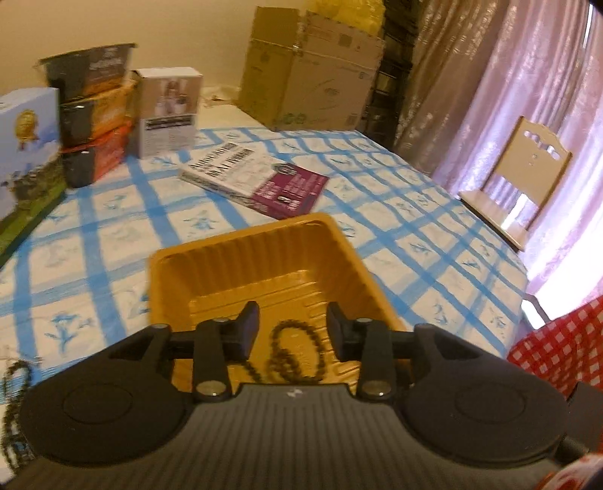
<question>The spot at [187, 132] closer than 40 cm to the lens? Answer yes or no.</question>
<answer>no</answer>
